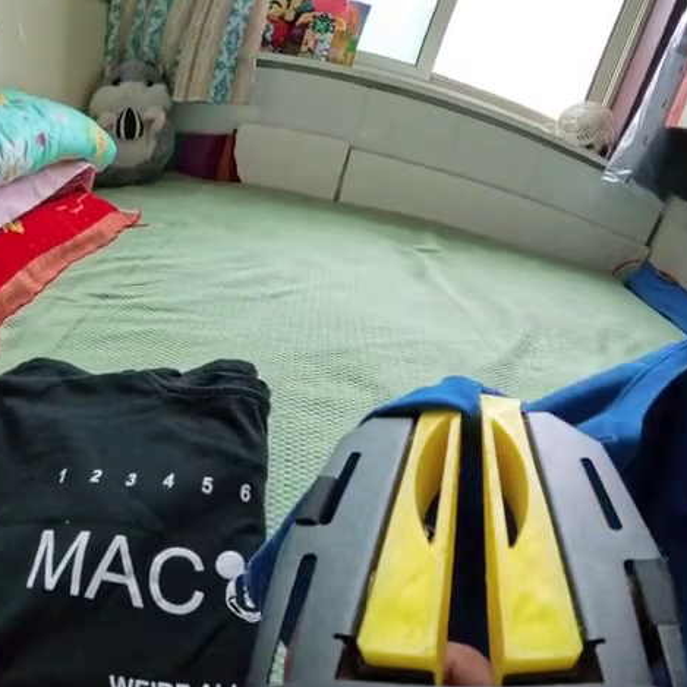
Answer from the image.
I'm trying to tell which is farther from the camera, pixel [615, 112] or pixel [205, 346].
pixel [615, 112]

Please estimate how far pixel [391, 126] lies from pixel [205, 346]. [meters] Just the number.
1.33

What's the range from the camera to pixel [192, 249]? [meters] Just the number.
0.97

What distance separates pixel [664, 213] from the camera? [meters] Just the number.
1.64

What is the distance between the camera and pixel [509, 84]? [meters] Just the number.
1.72

